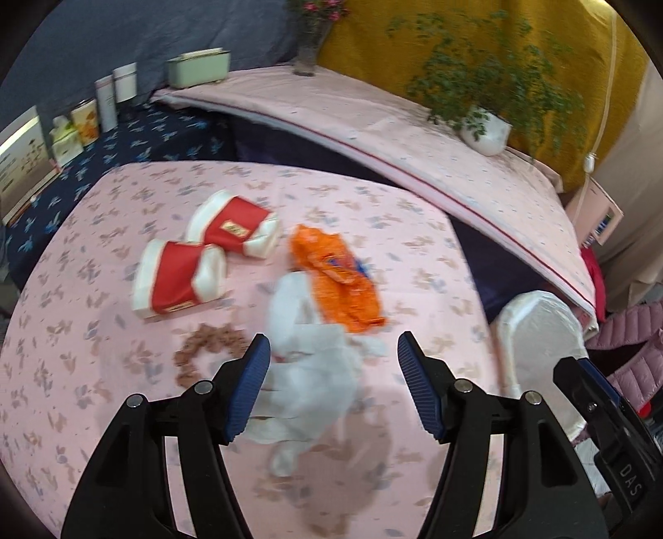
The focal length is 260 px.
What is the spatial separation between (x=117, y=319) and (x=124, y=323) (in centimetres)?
1.2

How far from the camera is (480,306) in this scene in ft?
0.98

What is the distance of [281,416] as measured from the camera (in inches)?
6.50

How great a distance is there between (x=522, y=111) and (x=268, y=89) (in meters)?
0.72

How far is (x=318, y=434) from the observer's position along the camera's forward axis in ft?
0.58

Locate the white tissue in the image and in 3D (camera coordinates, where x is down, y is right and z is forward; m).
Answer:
[309,373], at (0.075, -0.017, 0.173)

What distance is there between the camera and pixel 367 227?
345mm

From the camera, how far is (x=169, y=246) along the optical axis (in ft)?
0.73

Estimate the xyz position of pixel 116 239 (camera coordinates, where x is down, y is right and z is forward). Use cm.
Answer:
(-4.1, -29.2, 25.2)

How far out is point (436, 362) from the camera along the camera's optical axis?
9.0 cm

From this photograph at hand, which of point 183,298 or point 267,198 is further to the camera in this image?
point 267,198

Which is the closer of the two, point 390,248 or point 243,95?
point 390,248

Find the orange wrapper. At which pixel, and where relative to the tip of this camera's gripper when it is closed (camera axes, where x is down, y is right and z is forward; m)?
(338,278), offset (-0.027, 0.005, 0.079)

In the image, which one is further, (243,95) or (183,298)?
(243,95)

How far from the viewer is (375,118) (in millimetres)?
564

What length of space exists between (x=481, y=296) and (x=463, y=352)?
1.776 feet

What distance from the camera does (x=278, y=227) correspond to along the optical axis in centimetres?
28.1

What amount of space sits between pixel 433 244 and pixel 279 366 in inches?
11.05

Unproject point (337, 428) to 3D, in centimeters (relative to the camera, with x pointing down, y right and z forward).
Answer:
(13.3, 0.4, 18.4)
